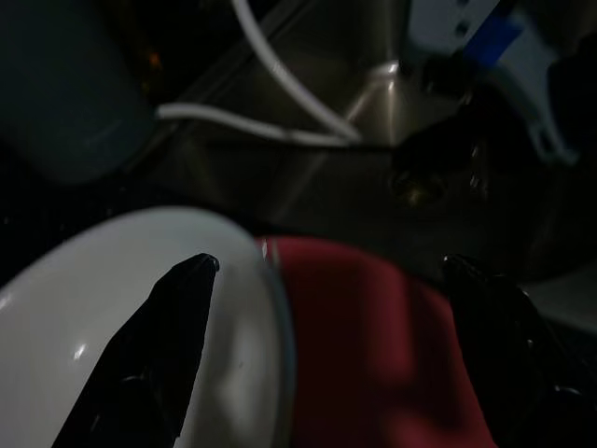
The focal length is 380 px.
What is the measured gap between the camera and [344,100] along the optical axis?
1.872 feet

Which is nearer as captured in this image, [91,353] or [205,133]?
[91,353]

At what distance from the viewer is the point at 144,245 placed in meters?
0.17

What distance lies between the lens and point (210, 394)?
0.14 meters

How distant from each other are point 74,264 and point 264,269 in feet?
0.31

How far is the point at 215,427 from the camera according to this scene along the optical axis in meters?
0.14

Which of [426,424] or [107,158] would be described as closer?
[426,424]

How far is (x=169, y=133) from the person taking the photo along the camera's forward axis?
1.164 feet

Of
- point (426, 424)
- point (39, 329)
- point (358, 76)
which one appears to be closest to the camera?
point (426, 424)

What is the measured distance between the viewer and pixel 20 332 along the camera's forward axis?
0.17 m

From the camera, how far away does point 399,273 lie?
15.6cm

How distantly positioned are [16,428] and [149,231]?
0.312 ft

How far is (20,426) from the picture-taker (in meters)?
0.15

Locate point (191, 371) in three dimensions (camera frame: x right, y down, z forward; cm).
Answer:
(-2.6, 3.5, 8.7)

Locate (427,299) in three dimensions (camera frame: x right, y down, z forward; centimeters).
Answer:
(4.9, 3.0, 14.9)

